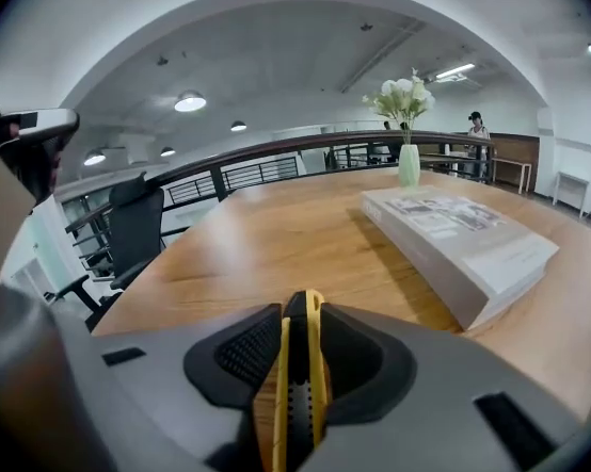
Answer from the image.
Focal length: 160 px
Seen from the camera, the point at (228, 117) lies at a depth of 4.80 m.
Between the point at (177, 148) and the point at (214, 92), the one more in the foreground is the point at (214, 92).
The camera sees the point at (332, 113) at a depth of 5.30 m.
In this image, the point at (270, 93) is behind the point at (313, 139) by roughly 3.65 m.
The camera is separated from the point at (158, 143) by 4.61 m.
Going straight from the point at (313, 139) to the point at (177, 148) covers 6.95 m.
